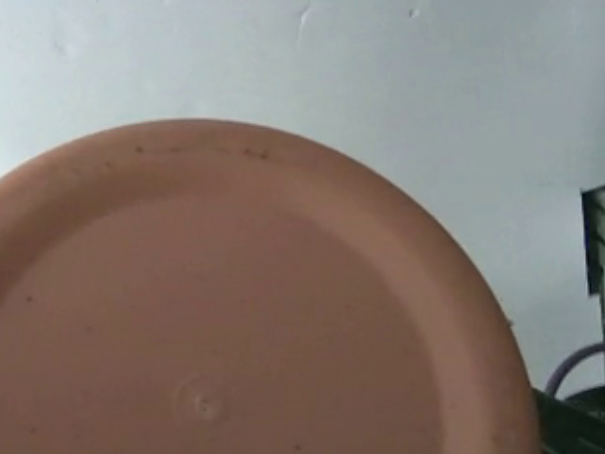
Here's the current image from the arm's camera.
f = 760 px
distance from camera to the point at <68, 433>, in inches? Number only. 2.7
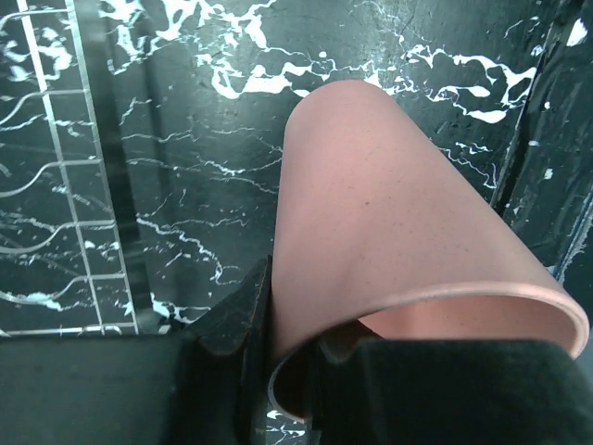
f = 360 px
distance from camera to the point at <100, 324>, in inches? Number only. 12.1
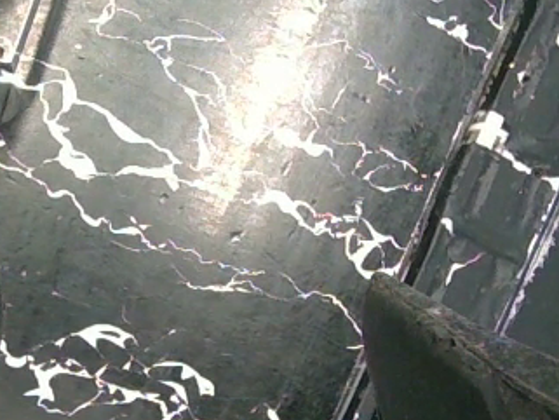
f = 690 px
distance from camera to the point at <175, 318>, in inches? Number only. 13.8
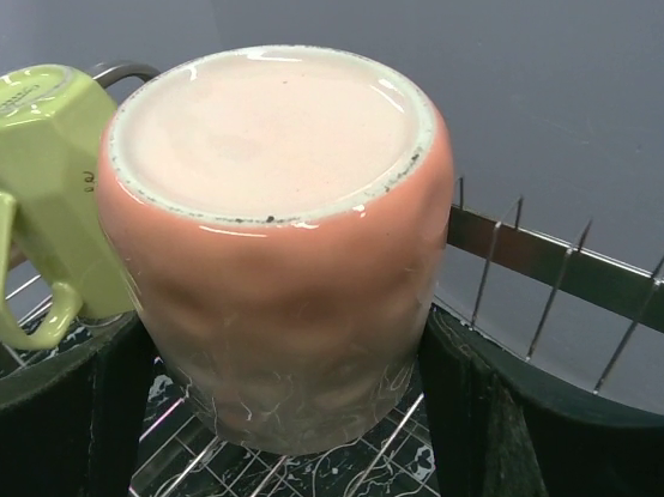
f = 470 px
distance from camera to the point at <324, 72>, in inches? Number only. 4.7
